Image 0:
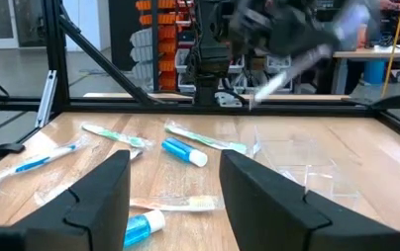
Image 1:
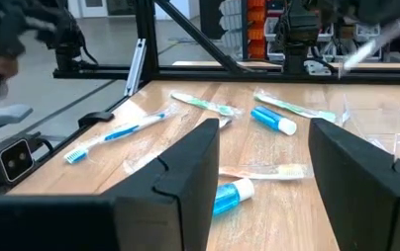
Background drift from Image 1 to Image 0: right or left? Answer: Left.
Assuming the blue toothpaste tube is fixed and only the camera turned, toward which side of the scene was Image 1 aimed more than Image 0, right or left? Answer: Left.
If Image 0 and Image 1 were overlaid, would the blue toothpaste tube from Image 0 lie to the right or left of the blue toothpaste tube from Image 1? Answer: Left.
